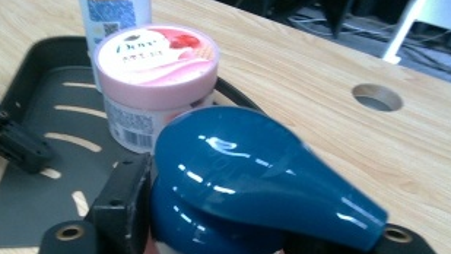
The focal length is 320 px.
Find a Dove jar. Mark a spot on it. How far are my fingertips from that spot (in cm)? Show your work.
Where the fingertips would meet: at (205, 184), depth: about 11.2 cm
Dove jar: at (156, 60), depth: about 23.7 cm
Ahead = object depth - fingertip depth = 23.7 - 11.2 = 12.5 cm
Right of the fingertips: about -2.6 cm
Down from the fingertips: about -8.5 cm
Total distance = sqrt(ahead^2 + right^2 + down^2) = sqrt(12.5^2 + (-2.6)^2 + (-8.5)^2) = 15.3 cm
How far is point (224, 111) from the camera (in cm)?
8.5
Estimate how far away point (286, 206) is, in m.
0.07
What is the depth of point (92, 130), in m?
0.29
